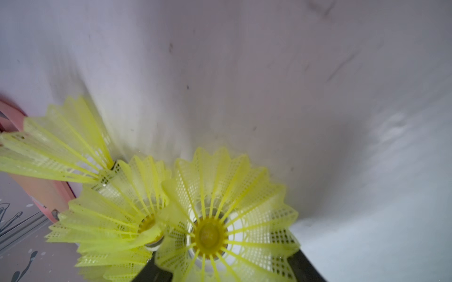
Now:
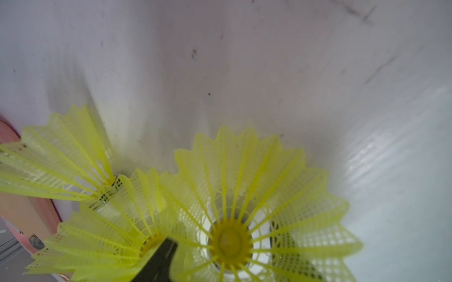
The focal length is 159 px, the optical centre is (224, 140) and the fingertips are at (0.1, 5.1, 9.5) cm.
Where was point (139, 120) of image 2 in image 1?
[130, 111]
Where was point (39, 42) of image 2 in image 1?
[37, 35]
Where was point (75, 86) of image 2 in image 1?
[71, 77]
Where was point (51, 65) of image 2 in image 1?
[49, 57]
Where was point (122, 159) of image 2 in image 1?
[119, 145]
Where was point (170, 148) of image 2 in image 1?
[159, 137]
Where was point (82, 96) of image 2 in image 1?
[78, 87]
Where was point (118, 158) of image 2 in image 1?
[116, 145]
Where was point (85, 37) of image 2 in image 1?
[75, 31]
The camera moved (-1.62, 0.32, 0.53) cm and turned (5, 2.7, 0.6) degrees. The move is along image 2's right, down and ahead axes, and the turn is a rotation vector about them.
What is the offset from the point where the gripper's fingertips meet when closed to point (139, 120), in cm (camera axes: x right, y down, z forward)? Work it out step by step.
Match in image 1: (130, 111)
Lens distortion: small, but non-square pixels can throw off triangulation
Depth ≈ 10.4 cm
Right of the camera = (x − centre x) × depth ÷ focal length = (139 − 224) × 10.4 ÷ 159 = -5.6 cm
Down from the camera = (y − centre y) × depth ÷ focal length = (120 − 140) × 10.4 ÷ 159 = -1.3 cm
From the fingertips = (right, down, depth) − fingertips = (-5.6, -1.3, 10.4) − (0.1, 5.1, 9.5) = (-5.7, -6.4, 0.9) cm
Would the fingertips close on that exact spot? no
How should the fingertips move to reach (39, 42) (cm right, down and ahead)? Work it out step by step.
Match in image 1: (37, 35)
Lens distortion: small, but non-square pixels can throw off triangulation
Depth ≈ 11.4 cm
Right of the camera ≈ -13.4 cm
Down from the camera ≈ -6.6 cm
From the fingertips = (right, down, depth) − fingertips = (-13.4, -6.6, 11.4) − (0.1, 5.1, 9.5) = (-13.5, -11.7, 1.9) cm
Would the fingertips close on that exact spot? no
